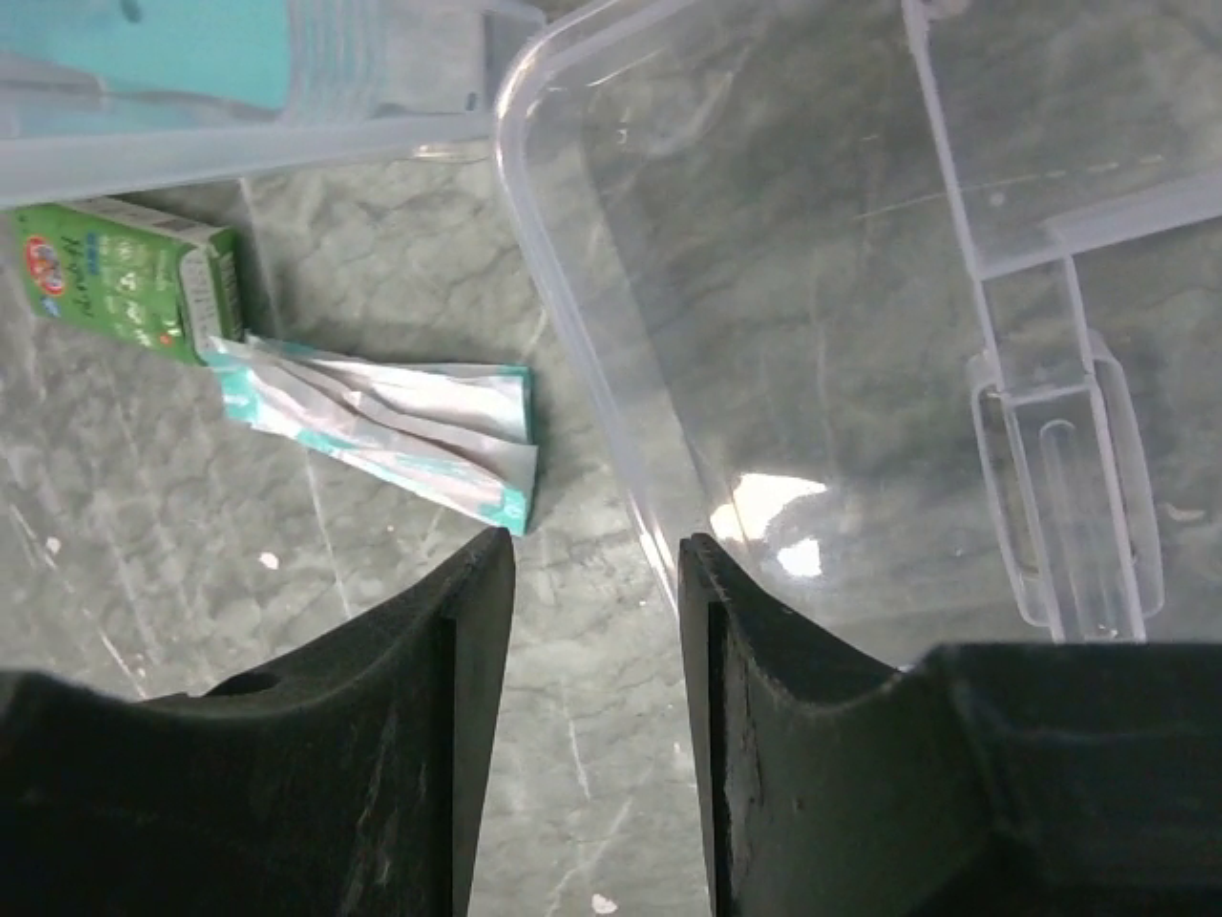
**If this photo were printed mirror-reversed across a two-page spread, which page would the lid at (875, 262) be on, right or left?**
left

**Would the centre of the photo get closer to the lid if the lid were nudged slightly leftward?**
yes

